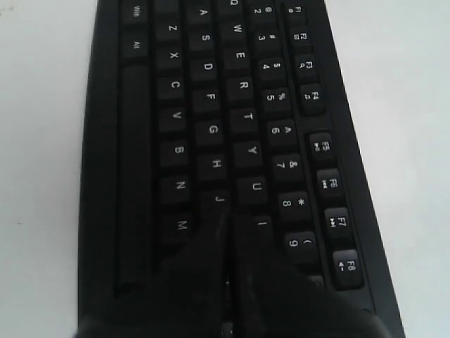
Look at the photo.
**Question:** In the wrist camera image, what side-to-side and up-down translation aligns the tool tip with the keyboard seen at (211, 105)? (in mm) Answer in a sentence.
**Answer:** That's 7 mm left and 34 mm up.

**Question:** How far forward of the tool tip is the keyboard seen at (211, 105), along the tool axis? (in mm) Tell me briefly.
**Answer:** About 80 mm, forward only.

